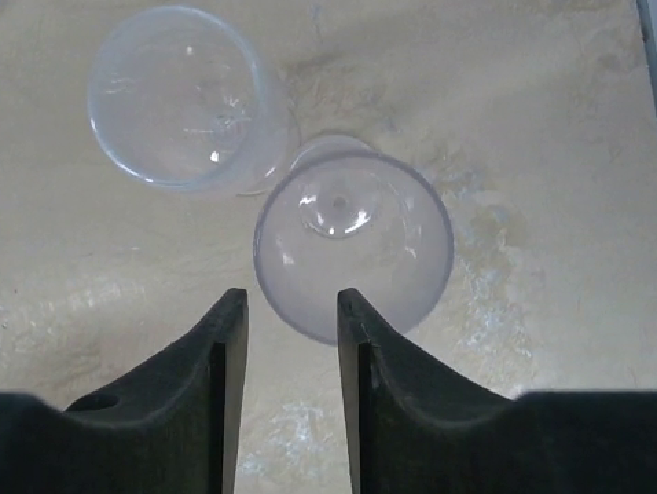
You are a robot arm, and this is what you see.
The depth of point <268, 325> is 362 mm.
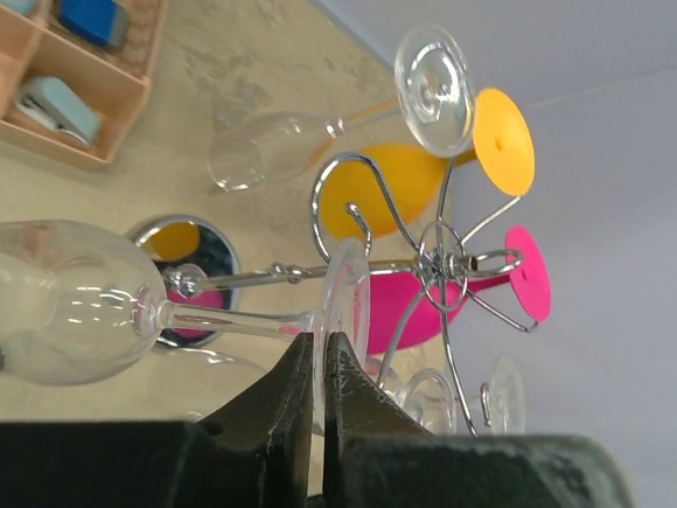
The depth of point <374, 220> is 384 mm.
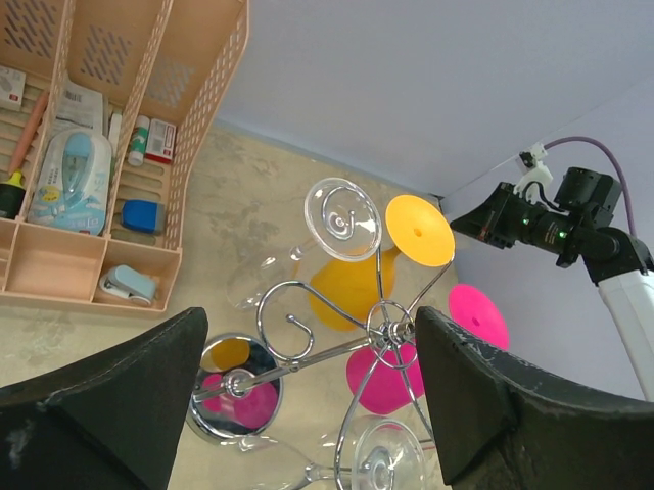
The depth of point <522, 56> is 698 mm.
